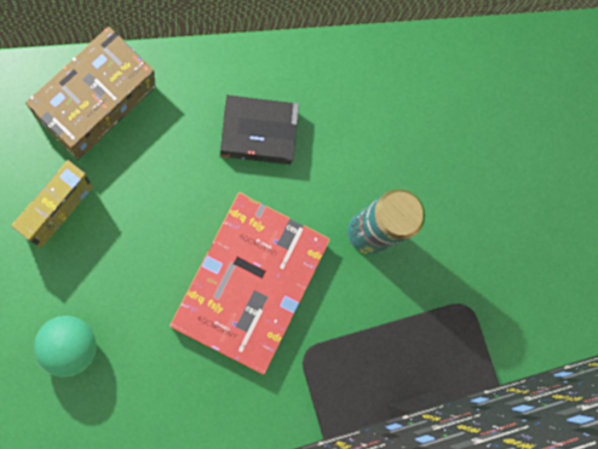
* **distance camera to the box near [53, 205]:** 760mm
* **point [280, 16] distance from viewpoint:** 1339mm
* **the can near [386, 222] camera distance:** 749mm
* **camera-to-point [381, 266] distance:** 879mm
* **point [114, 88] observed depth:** 803mm
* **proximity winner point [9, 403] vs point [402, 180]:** Point [9, 403]
